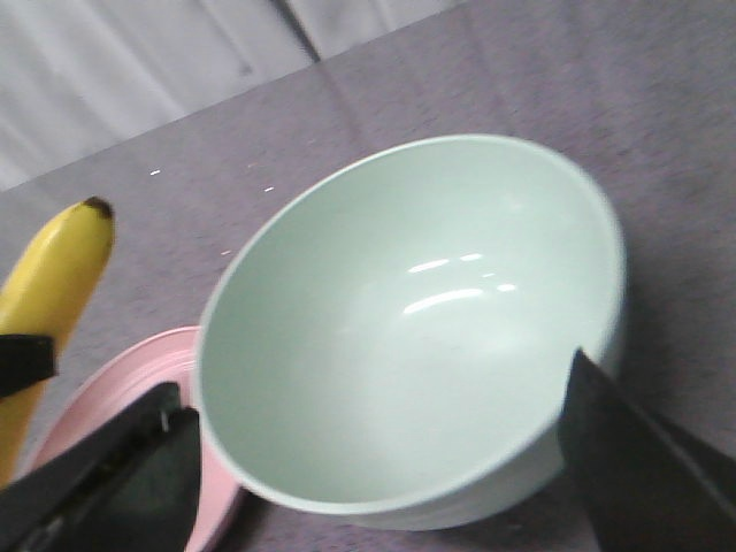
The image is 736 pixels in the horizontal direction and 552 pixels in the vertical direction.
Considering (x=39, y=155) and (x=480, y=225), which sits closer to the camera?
(x=480, y=225)

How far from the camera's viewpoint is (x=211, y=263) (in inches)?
20.33

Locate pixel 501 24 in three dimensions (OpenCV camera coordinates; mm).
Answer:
(139, -241, 578)

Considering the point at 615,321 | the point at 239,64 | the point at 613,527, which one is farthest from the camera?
the point at 239,64

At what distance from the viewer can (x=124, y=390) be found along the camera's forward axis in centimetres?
43.0

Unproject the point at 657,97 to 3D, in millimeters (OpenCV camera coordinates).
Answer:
(203, -115, 395)

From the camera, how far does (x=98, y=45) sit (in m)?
0.757

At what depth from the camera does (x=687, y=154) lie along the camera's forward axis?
34.8 centimetres

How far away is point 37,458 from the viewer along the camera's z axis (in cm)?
40.5

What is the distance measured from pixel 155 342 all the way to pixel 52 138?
61.8 cm

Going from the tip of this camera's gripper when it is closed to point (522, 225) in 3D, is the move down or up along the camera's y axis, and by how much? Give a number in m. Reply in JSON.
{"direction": "up", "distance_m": 0.051}

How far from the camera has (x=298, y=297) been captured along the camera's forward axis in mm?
326

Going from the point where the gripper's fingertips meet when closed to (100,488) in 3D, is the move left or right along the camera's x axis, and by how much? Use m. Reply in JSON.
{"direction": "left", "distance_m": 0.040}

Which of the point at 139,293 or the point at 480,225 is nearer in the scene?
the point at 480,225

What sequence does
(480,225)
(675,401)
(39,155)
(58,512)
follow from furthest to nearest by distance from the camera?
1. (39,155)
2. (480,225)
3. (675,401)
4. (58,512)

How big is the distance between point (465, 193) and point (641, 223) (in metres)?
0.106

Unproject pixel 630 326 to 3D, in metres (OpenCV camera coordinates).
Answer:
(0.134, 0.032, 0.287)

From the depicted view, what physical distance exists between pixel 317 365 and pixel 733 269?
0.717 feet

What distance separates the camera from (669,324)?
279mm

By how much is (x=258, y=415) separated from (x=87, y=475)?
0.195 meters

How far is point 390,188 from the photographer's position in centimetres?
32.4

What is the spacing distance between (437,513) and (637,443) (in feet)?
0.379

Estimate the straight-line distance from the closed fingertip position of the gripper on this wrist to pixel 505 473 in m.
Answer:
0.080

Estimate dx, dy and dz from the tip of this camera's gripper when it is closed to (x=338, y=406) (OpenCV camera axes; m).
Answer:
(-0.017, 0.045, 0.189)

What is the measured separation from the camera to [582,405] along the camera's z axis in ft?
0.343

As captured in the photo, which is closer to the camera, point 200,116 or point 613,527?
point 613,527

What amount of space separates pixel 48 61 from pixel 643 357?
0.828 m
